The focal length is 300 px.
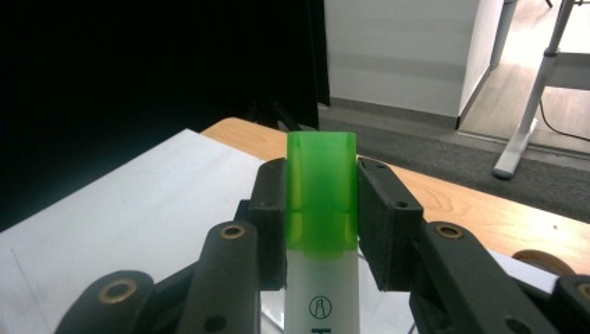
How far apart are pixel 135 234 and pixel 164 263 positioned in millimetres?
71

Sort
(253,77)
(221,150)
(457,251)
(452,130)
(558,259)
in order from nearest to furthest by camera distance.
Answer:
(457,251), (558,259), (221,150), (253,77), (452,130)

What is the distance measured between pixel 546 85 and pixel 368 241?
1.683m

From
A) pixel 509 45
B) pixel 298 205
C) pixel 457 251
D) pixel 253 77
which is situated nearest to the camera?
pixel 457 251

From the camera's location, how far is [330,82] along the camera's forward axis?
1.904 metres

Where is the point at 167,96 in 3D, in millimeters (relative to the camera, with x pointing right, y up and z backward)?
(-413, 228, -983)

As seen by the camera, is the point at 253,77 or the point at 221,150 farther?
the point at 253,77

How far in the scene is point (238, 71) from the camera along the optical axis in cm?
122.6

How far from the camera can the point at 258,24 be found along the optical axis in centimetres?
122.1

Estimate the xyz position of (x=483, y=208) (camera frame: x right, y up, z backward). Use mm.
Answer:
(216, -47, -344)

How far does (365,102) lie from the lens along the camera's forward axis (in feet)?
6.002

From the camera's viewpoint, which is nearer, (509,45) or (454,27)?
(454,27)

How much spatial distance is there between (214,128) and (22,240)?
32.9cm

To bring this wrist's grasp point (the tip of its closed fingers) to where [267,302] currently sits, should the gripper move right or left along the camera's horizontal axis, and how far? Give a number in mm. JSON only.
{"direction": "left", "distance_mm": 33}

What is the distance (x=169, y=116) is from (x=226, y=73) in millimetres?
296

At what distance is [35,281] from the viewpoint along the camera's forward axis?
32.6 cm

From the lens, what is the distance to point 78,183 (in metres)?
0.821

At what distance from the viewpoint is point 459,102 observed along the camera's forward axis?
150.6 centimetres

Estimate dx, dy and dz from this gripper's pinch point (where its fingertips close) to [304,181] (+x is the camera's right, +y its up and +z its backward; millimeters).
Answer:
(-6, 2, 19)

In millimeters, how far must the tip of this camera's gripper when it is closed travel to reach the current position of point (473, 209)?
307

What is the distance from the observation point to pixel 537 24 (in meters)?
2.709

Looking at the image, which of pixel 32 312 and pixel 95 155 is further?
pixel 95 155

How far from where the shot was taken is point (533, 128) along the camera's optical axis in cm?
150.3

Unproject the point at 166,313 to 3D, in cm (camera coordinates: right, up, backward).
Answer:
(-2.6, -3.0, -6.0)

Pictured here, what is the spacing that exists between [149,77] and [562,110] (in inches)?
77.88

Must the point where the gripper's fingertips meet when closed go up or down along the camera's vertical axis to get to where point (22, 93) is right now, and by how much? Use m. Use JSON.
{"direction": "up", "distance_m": 0.168}
